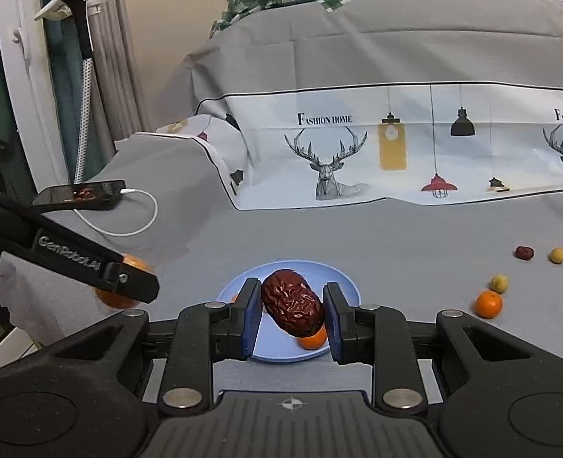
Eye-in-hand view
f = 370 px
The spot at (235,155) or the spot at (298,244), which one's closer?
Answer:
The spot at (298,244)
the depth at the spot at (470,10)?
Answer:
659 millimeters
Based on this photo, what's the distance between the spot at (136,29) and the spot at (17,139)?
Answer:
565 millimeters
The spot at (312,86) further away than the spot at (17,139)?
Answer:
No
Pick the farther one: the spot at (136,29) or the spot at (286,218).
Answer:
The spot at (136,29)
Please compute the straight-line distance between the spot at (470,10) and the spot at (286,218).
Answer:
627 millimeters
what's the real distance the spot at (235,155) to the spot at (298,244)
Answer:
286 millimeters
